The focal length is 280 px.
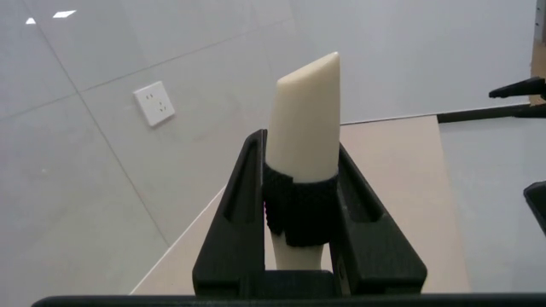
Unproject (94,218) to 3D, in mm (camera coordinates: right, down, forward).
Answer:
(-342, 125, 523)

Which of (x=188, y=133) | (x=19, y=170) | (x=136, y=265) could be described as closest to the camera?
(x=19, y=170)

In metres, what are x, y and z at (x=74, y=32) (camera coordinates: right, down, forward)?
(-0.387, -0.233, 0.535)

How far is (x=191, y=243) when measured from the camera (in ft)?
2.31

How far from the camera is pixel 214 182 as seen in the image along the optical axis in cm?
84.8

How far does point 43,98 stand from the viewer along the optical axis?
1.554 ft

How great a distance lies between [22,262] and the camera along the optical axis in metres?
0.42

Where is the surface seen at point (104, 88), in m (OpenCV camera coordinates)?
(-0.353, -0.135, 0.575)

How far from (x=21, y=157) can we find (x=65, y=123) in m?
0.09

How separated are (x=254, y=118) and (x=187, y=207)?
19.36 inches

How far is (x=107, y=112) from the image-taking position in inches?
22.61

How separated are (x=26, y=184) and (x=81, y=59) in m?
0.26

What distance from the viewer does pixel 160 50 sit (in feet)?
2.37

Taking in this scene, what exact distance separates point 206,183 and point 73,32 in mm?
468

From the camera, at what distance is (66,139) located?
1.635ft

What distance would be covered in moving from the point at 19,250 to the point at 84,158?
0.577 feet

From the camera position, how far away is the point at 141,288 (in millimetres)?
585

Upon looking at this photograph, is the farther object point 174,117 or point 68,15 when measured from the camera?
point 174,117

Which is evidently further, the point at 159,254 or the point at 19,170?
the point at 159,254

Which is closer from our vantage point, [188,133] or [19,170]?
[19,170]

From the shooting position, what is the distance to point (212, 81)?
0.90 metres

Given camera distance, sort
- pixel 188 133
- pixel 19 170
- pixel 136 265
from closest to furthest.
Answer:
pixel 19 170, pixel 136 265, pixel 188 133

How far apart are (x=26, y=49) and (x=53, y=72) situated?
47 millimetres
